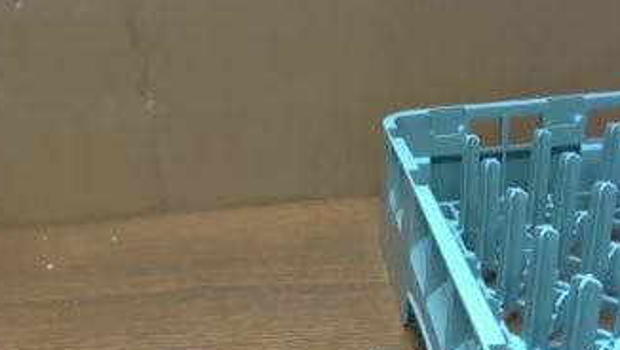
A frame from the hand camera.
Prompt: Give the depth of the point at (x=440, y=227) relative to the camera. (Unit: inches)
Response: about 13.2 in

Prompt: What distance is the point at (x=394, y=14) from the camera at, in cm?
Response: about 58.1 cm

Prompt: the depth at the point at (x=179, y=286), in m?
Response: about 0.501 m

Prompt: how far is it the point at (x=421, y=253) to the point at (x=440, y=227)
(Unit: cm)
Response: about 5.6 cm

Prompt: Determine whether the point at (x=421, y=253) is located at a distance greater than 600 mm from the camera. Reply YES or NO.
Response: NO

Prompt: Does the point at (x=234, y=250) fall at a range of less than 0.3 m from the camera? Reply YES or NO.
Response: NO

